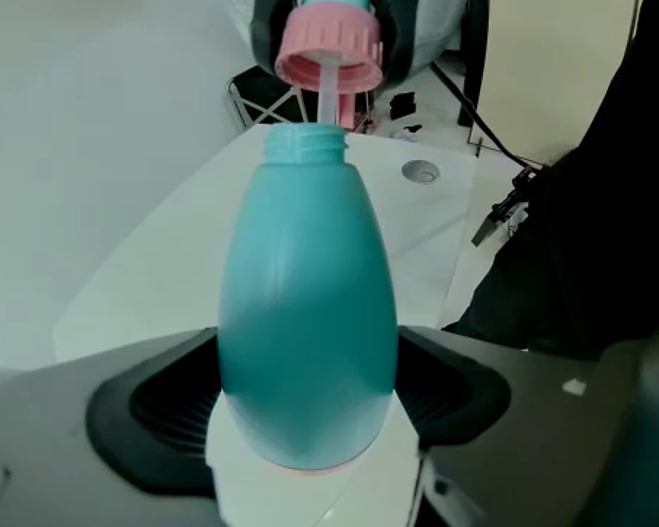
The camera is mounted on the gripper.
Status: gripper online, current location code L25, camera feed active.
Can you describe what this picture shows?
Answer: A gripper holds a teal bottle over a white surface while a pink cap with a tube is held above its open neck, with a person in dark clothing at the right.
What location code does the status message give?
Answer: L25
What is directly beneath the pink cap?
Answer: The open neck of the teal bottle
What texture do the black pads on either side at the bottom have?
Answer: Ridged
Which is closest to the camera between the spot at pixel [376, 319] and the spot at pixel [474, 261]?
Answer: The spot at pixel [376, 319] is closest.
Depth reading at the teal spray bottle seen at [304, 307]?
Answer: About 2.4 inches from the camera.
